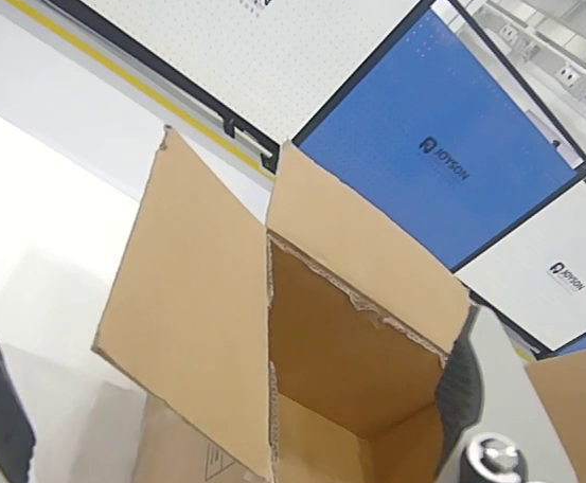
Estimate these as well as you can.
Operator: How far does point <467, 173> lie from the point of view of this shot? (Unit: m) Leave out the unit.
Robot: 3.00
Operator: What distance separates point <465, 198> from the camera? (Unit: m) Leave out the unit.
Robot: 3.11
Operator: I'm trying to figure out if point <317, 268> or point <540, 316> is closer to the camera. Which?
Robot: point <317, 268>
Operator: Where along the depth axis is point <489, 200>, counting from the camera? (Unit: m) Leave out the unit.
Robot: 3.14
